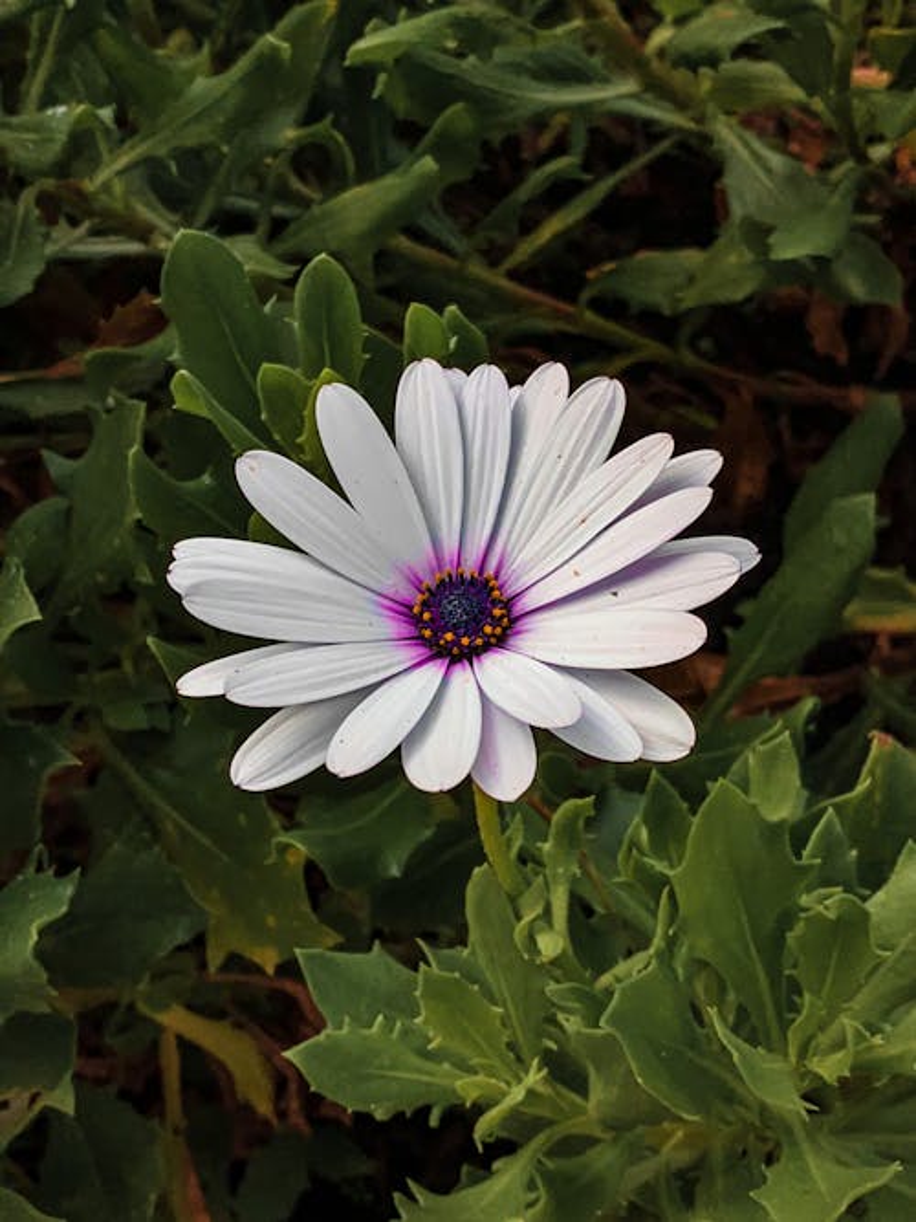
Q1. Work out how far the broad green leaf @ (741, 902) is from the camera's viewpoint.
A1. 301 mm

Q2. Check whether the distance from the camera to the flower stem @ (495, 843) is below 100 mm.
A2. No

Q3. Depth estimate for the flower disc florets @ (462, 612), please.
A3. 277 mm

